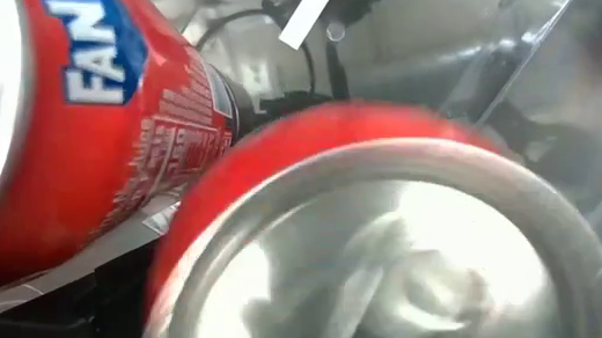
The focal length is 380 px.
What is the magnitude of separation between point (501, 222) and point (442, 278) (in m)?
0.01

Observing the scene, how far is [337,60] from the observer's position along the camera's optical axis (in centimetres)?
15.8

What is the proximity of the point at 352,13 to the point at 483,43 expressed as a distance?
0.185 feet

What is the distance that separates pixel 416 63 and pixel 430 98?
0.053 feet

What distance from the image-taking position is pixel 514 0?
0.16 metres

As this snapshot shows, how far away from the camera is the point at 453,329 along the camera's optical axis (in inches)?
2.44

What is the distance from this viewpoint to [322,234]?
0.06 meters

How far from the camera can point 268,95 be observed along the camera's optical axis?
0.16m

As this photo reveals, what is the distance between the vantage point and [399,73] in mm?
160

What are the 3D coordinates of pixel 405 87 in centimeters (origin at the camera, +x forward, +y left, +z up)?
(16.1, -4.4, 3.4)

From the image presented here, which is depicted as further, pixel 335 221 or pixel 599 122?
pixel 599 122

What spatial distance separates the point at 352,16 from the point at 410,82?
0.119 feet

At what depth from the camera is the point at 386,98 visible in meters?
0.16

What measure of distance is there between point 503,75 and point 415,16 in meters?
0.04

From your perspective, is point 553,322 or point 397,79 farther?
point 397,79

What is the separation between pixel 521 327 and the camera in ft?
0.20

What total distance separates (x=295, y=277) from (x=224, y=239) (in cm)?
1.3

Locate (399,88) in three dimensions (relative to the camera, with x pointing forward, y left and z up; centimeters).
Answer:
(16.1, -4.1, 3.4)

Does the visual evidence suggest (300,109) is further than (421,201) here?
Yes

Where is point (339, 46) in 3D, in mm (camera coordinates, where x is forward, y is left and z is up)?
(157, -16, 50)

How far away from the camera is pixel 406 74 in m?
0.16
